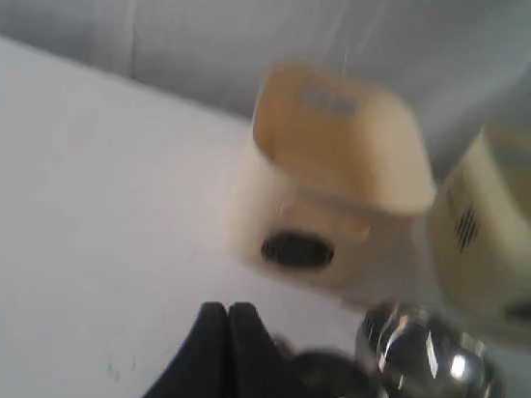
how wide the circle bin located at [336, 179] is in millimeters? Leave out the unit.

160

